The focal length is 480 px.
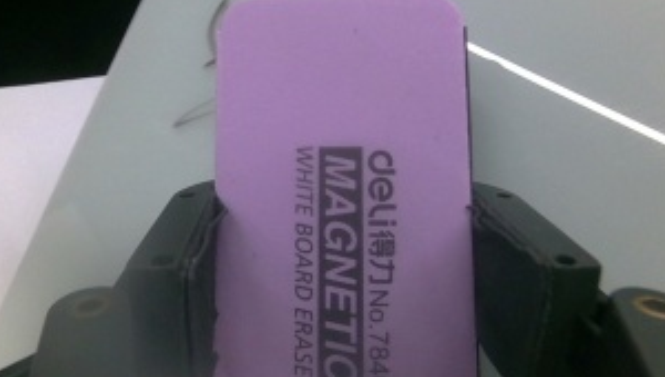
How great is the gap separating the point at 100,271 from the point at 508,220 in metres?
0.170

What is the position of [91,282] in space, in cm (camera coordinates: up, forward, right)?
(-3.9, 19.4, -10.1)

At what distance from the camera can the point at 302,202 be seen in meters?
0.083

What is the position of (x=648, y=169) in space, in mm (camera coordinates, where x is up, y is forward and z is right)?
(5, 121, 75)

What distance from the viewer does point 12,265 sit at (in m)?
0.298

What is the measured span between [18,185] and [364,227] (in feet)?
1.201

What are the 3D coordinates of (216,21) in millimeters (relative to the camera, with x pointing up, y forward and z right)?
(59, 166, -41)

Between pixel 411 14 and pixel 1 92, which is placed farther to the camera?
pixel 1 92

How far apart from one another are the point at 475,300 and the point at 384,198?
0.92 inches

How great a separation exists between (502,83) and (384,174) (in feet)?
0.219

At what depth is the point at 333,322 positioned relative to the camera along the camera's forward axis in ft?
0.266

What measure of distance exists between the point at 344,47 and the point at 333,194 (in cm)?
2.6

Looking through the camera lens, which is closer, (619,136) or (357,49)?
(357,49)

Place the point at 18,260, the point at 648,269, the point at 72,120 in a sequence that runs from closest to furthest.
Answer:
the point at 648,269
the point at 18,260
the point at 72,120

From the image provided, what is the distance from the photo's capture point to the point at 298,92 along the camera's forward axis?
0.086m

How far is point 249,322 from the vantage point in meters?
0.083

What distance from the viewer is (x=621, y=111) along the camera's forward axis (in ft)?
0.403

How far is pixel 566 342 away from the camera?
0.071m

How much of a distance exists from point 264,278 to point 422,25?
52mm

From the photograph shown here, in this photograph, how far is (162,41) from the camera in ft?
0.582

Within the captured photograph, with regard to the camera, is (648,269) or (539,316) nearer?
(539,316)

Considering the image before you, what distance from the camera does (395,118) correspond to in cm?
8.5

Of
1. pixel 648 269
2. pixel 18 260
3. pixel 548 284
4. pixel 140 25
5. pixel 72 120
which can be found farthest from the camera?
pixel 72 120
